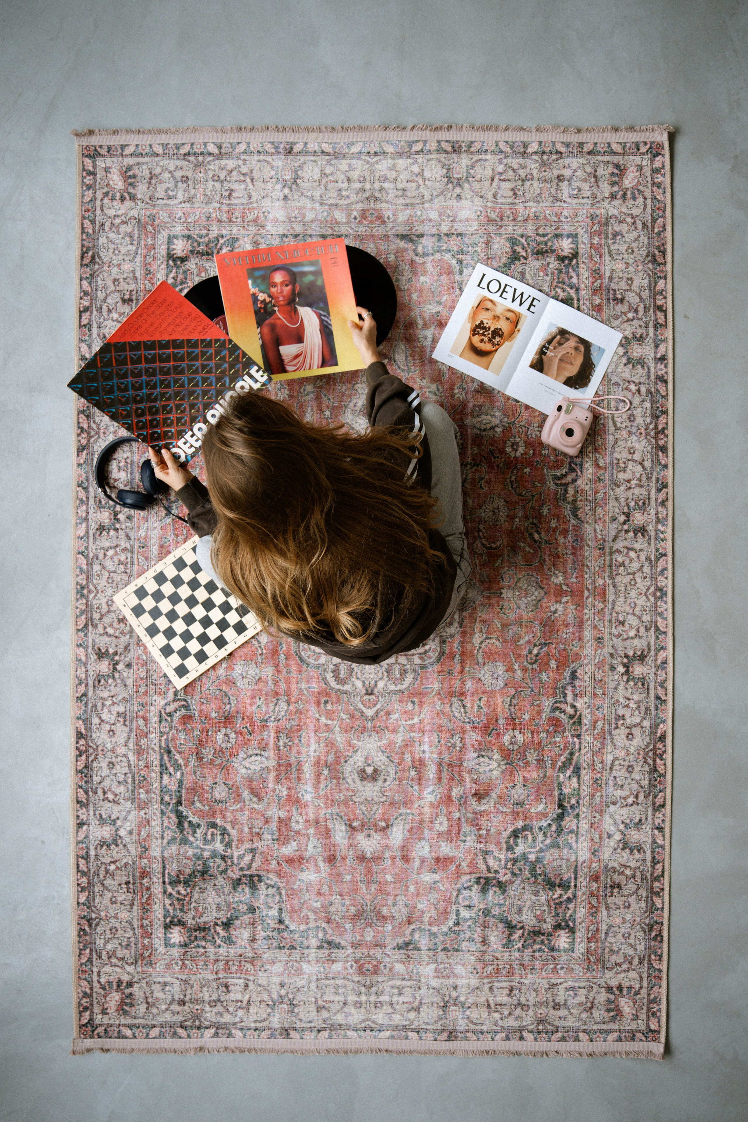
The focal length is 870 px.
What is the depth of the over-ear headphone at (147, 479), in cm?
221.0
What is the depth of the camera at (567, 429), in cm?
219.9
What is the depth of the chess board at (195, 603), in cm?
223.9
